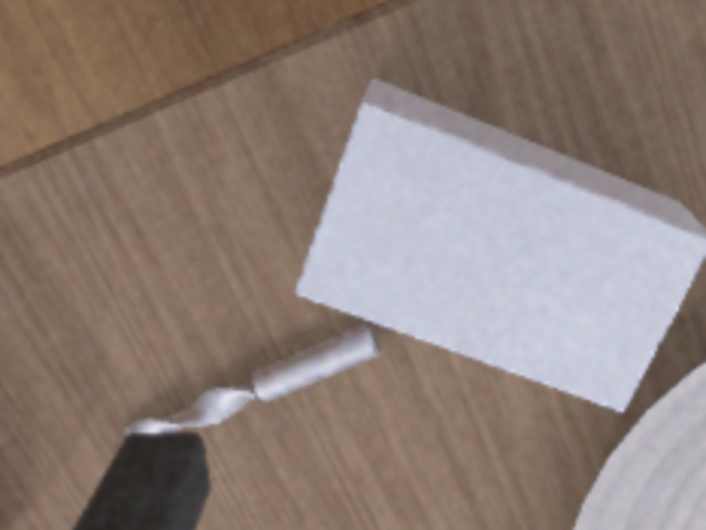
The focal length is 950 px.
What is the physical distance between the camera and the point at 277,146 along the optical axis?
0.805 ft

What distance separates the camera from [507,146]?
218 millimetres

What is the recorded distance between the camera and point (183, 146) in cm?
24.8

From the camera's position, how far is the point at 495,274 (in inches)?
8.48

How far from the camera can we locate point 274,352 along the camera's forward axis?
26.4 centimetres

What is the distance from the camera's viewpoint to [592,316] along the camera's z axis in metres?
0.216

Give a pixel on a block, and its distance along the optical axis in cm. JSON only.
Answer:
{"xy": [501, 249], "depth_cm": 21.3}

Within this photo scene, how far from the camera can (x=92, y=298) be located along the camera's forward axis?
0.263 m
